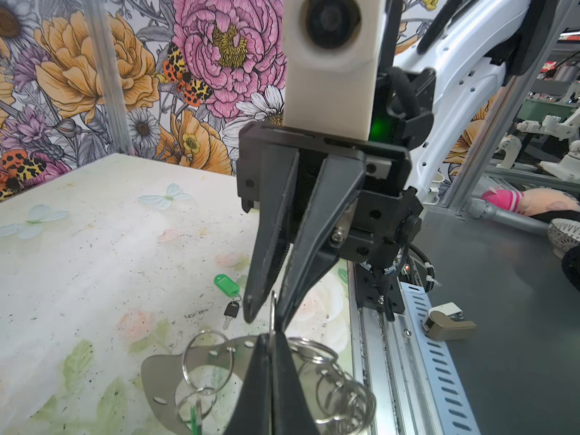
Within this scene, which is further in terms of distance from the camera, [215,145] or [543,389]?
[215,145]

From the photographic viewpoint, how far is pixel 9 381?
24.3 centimetres

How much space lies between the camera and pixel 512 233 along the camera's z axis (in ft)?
2.080

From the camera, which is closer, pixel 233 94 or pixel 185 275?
pixel 185 275

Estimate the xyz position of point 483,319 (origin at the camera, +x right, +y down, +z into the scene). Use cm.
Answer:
(29.9, 14.8, 40.8)

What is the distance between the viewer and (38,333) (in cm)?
28.4

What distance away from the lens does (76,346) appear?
28.0cm

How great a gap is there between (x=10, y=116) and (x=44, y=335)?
20.00 inches

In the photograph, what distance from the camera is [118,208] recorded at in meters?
0.507

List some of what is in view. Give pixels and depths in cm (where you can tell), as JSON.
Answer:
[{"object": "key ring", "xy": [185, 360]}, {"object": "green-tagged key", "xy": [228, 288], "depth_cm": 38.0}]

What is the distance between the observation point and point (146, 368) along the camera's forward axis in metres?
0.275

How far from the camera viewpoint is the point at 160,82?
2.255 feet

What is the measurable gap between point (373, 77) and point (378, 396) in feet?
1.046

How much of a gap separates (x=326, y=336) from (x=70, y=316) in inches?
13.46

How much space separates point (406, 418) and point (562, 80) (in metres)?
0.891

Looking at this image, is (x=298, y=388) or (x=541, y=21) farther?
(x=541, y=21)

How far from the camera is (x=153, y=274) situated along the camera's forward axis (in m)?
0.382

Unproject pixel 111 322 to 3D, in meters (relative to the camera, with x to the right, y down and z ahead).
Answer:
(-0.236, 0.129, 0.310)
